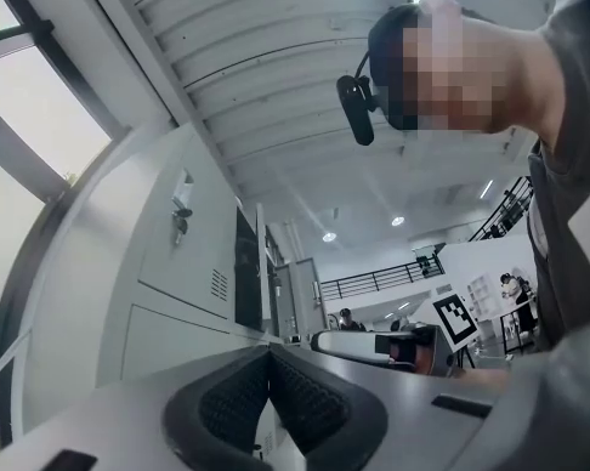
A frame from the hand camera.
Tell me: the spot at pixel (101,296) or the lockers at (188,270), which is nearer the camera? the spot at pixel (101,296)
Which would the camera see as farther away: the spot at pixel (214,194) or the spot at pixel (115,208)? the spot at pixel (214,194)
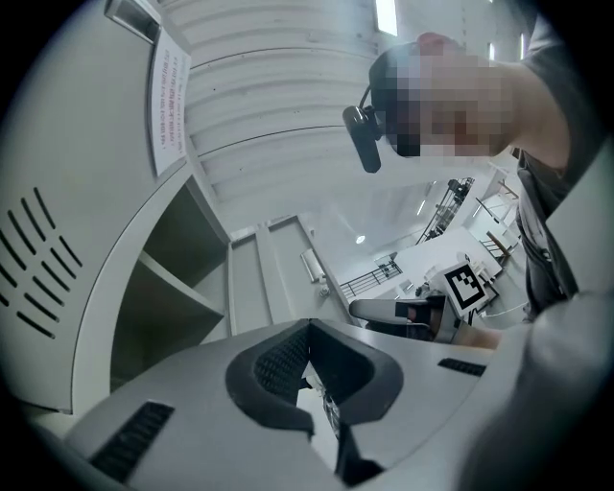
Tell me: the spot at pixel (283,135) or the spot at pixel (371,317), which is nearer the camera? the spot at pixel (371,317)
Which would the camera see as farther away: the spot at pixel (259,218) or the spot at pixel (373,175)? the spot at pixel (373,175)
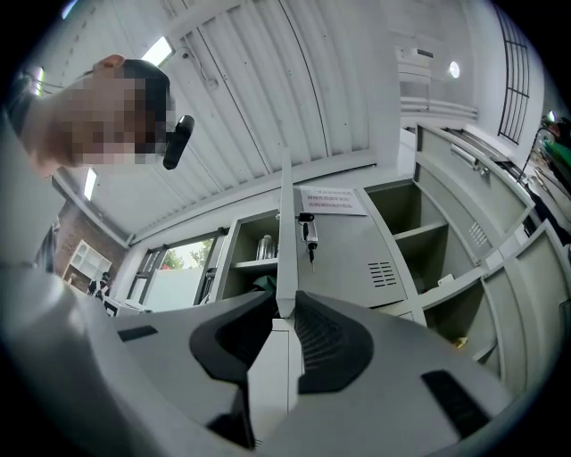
Tell me: the spot at pixel (176,262) or the spot at pixel (365,152), which is nearer the camera? the spot at pixel (365,152)
Which would the camera see as farther away: the spot at pixel (206,202) or the spot at pixel (326,244)? the spot at pixel (206,202)
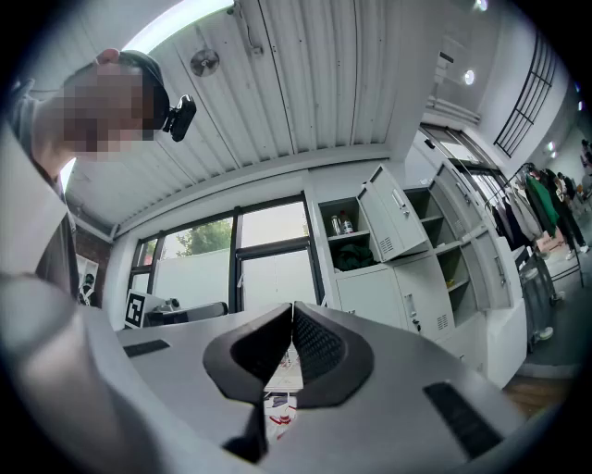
Tell me: the open door at (393,214) or the spot at pixel (365,111), which is nearer the camera? the open door at (393,214)
Which would the camera see as farther away: the spot at pixel (214,146) or the spot at pixel (199,277)? the spot at pixel (199,277)
